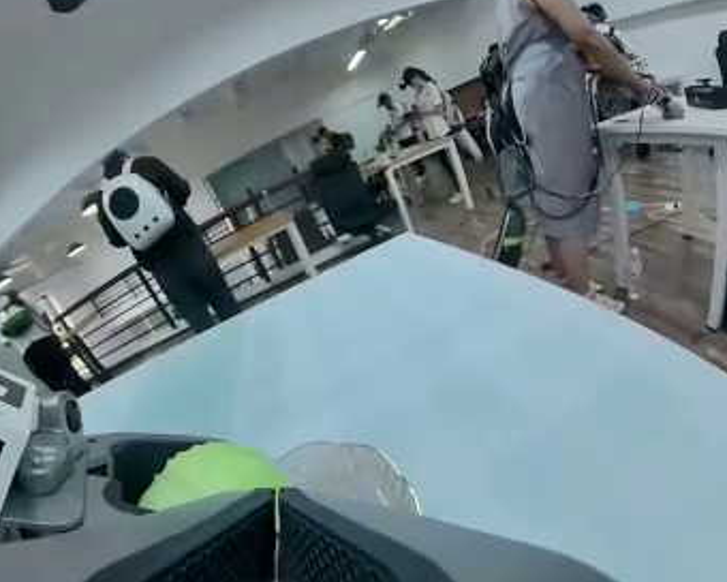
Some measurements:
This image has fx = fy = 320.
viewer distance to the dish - 21.4 cm
